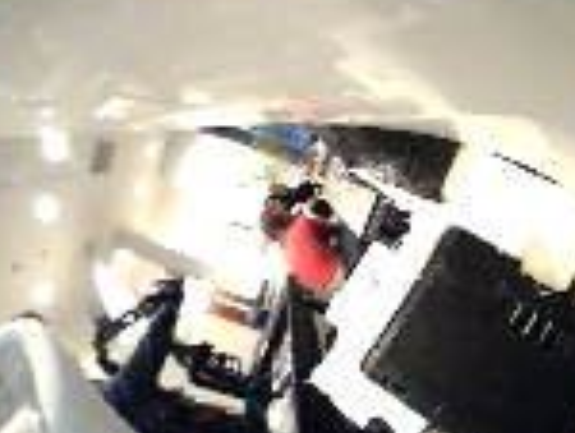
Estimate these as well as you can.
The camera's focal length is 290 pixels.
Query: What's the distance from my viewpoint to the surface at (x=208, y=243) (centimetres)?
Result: 546.3 centimetres
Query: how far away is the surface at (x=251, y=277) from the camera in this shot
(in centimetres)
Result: 547.9 centimetres
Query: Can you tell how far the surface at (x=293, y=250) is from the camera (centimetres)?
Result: 177.5 centimetres
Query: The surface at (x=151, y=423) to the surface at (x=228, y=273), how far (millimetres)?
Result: 4872 millimetres
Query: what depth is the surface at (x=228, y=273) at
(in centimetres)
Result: 545.2 centimetres
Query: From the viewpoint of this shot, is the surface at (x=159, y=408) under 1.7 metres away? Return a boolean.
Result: True
